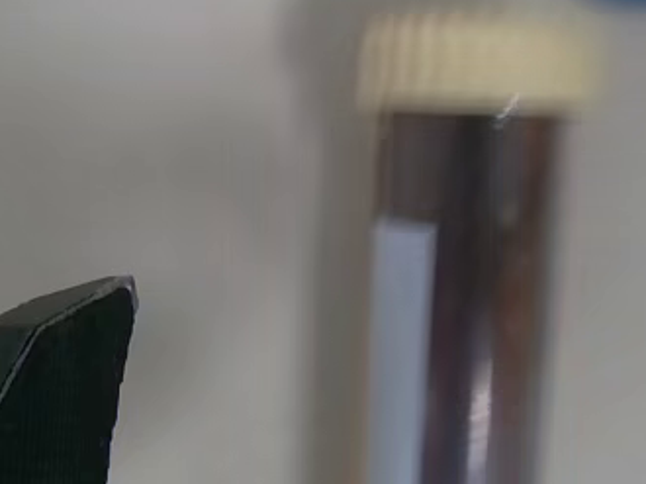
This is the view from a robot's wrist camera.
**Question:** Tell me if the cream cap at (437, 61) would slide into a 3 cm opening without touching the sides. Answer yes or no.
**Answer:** yes

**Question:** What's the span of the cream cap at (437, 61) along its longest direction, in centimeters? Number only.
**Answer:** 3

